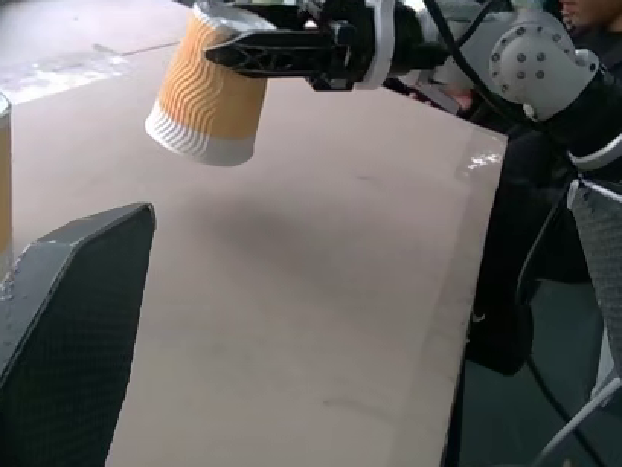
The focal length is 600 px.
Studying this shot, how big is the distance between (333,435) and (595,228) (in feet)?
0.648

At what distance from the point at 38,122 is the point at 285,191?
0.597ft

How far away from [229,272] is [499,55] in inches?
8.94

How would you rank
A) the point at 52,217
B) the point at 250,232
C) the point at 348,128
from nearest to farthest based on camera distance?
the point at 52,217
the point at 250,232
the point at 348,128

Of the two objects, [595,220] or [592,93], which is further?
[592,93]

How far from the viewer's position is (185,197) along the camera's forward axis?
396mm

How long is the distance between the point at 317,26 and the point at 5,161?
191mm

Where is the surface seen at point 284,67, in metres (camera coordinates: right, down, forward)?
(-0.016, -0.097, 0.347)

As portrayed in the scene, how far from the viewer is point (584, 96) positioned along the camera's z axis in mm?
405

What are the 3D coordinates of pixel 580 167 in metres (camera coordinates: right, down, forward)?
(0.201, -0.050, 0.447)

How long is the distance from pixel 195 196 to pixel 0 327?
1.128 feet

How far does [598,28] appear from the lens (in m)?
0.875

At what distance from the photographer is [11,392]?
0.195ft

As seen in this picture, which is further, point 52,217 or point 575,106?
point 575,106

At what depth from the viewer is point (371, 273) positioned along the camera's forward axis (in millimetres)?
391

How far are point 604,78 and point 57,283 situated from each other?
0.426 m

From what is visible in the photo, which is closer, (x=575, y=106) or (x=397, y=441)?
(x=397, y=441)

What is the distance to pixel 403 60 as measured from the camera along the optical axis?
368 millimetres

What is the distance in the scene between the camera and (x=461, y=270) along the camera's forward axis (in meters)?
0.427

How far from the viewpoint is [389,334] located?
1.124 feet

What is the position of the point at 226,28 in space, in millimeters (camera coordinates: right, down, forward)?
(-47, -115, 329)

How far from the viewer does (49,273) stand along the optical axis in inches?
2.74

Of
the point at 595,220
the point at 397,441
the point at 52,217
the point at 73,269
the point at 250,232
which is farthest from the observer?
the point at 250,232
